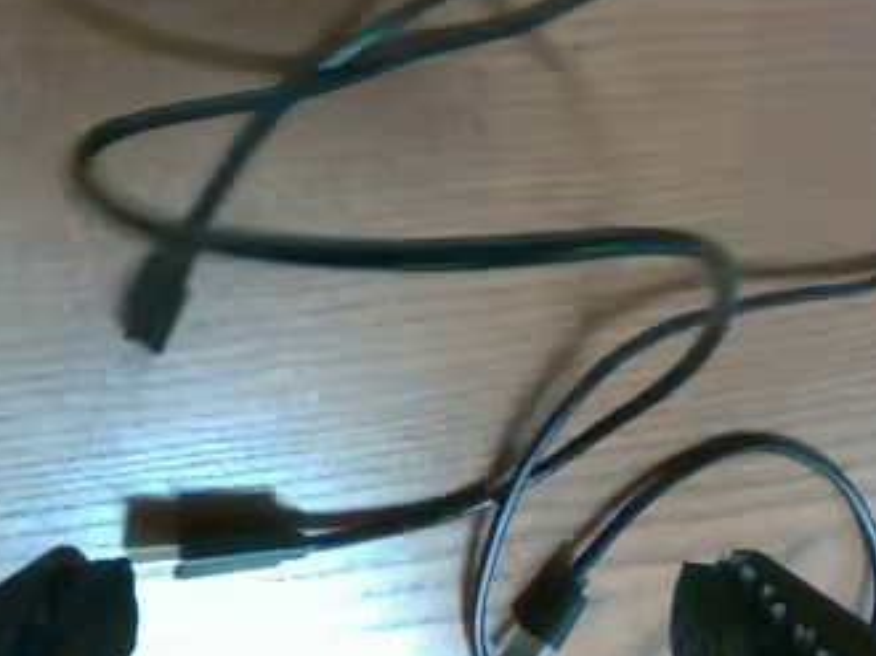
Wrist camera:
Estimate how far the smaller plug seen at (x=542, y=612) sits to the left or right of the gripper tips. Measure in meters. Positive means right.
0.04

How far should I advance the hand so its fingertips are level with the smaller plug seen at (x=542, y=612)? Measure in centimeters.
12

